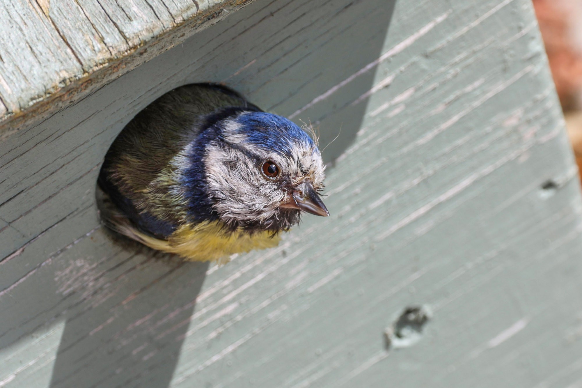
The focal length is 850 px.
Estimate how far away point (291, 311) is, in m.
0.19
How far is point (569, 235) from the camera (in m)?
0.20
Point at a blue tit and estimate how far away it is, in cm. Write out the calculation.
Position in the image: (209, 175)
Edges: (99, 180), (322, 171)
Apparent span = sqrt((322 - 99)**2 + (180 - 171)**2) = 223 px
Real span ~ 4.4 cm
Depth = focal length * real span / apparent span = 850 * 4.4 / 223 = 16.8 cm
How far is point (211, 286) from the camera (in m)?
0.18
